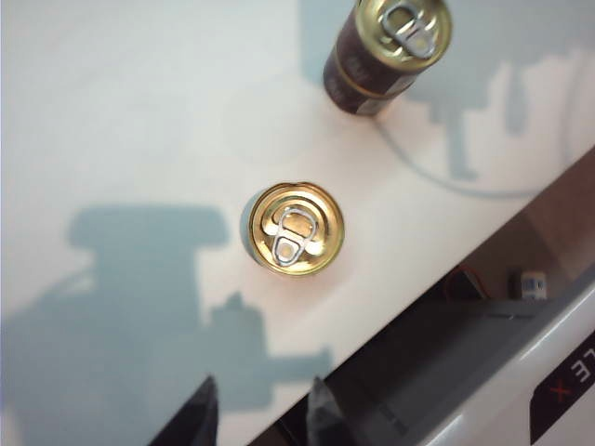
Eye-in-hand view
Q: Can the hand, opened 0.1 m, get around the can seen at (296, 228)? (Y/N)
A: Y.
Q: What's the z-distance of the can seen at (296, 228) from the camera, in m?
A: 0.234
